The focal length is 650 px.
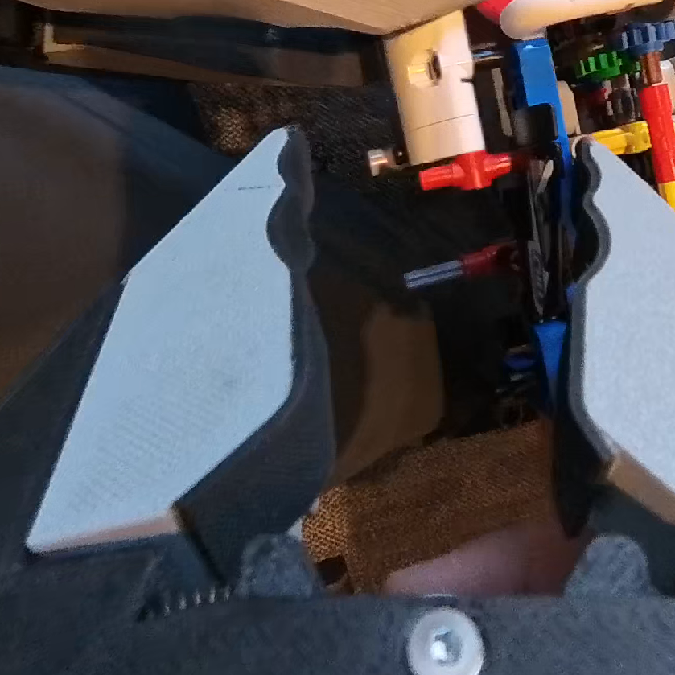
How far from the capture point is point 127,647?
0.06 metres

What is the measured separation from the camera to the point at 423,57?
13.1 cm

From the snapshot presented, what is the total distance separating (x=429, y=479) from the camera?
94.9 centimetres

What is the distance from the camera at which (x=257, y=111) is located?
79.4 cm
